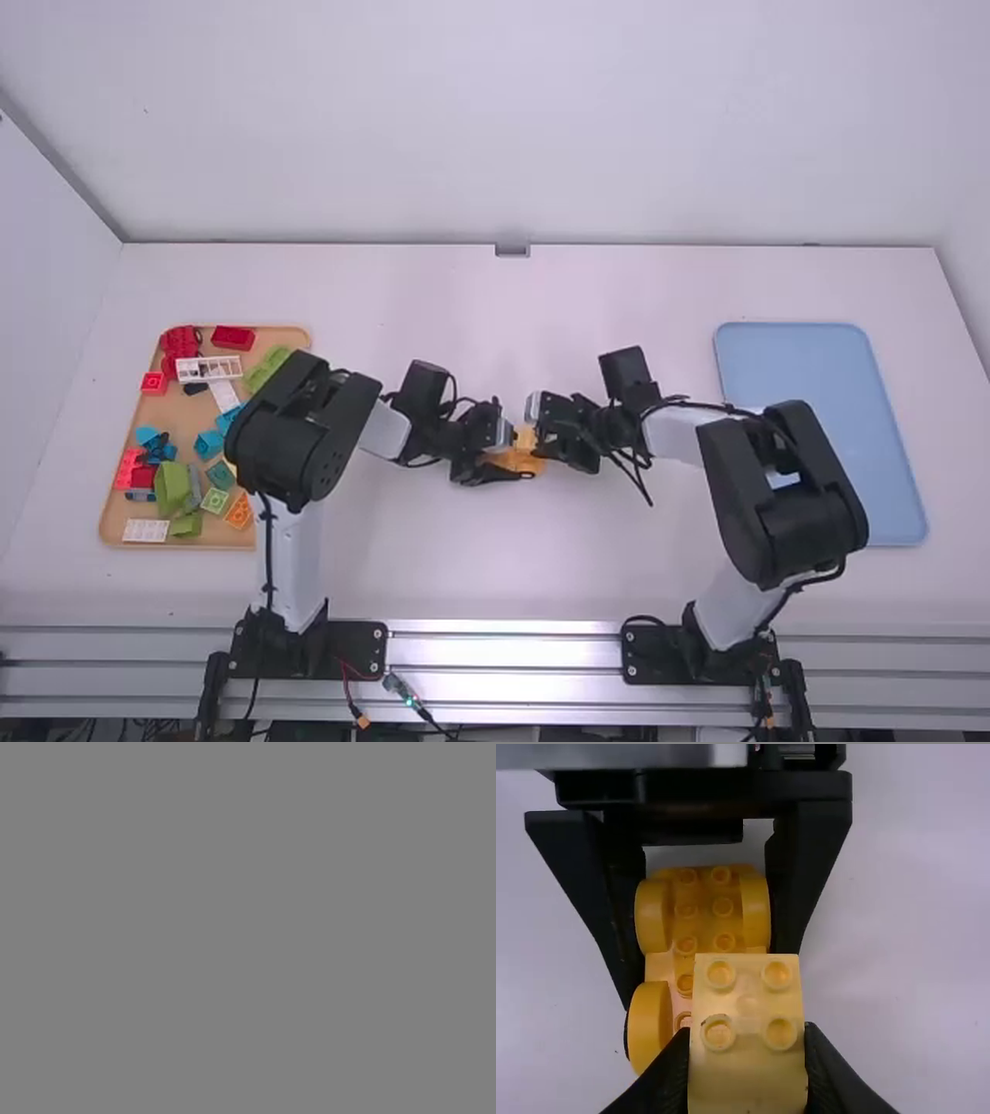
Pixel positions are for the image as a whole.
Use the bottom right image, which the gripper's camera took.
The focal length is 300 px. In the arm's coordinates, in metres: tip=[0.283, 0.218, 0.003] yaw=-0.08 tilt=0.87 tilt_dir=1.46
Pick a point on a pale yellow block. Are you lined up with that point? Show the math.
Pale yellow block: at (747, 999)
Where the gripper would land, going straight down: (746, 1043)
Error right in the image ≈ 0.000 m
Error up in the image ≈ 0.011 m
Image right, in the arm's axes = (cos(yaw), sin(yaw)) = (cos(-0.08), sin(-0.08)) = (0.997, -0.080)
Image up, in the arm's axes = (-sin(yaw), cos(yaw)) = (0.080, 0.997)
Move = error right × image right + error up × image up = 0.000 × (0.997, -0.080) + 0.011 × (0.080, 0.997) = (0.001, 0.011) m
New position = tip + move = (0.283, 0.218) + (0.001, 0.011) = (0.284, 0.229) m
Length of the move = √(0.001² + 0.011²) = 0.011 m
Lined up (within 0.02 m)? 0.011 < 0.02, so yes
